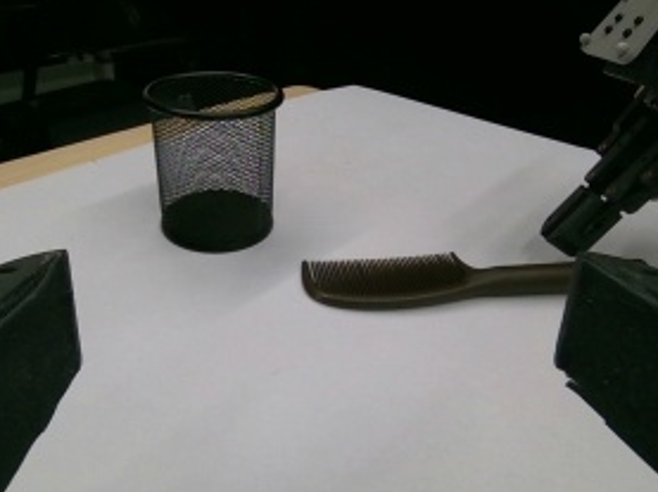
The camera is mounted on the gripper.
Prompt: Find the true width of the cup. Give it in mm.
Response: 75 millimetres

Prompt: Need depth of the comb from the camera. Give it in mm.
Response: 327 millimetres

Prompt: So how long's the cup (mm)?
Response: 126 millimetres

